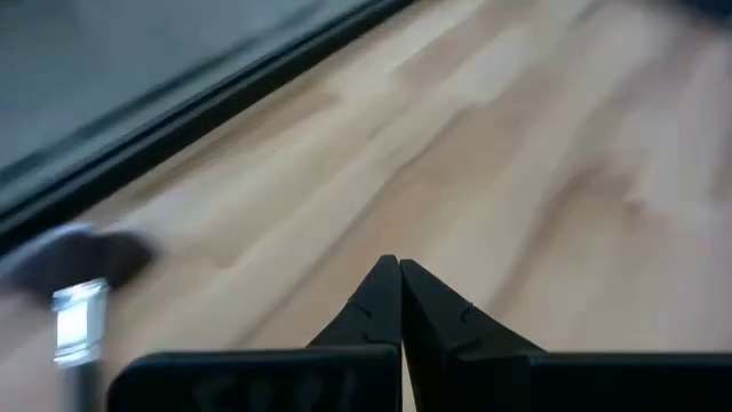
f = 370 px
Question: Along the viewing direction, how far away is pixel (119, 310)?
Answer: The depth is 202 millimetres.

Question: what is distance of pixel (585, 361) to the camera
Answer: Maybe 36 millimetres.

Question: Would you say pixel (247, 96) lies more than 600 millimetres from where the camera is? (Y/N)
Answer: N

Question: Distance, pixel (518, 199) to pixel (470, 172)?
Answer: Roughly 40 millimetres.

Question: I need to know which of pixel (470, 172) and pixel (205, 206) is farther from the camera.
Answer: It's pixel (470, 172).

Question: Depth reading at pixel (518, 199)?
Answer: About 272 millimetres.

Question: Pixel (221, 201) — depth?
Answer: About 248 millimetres.

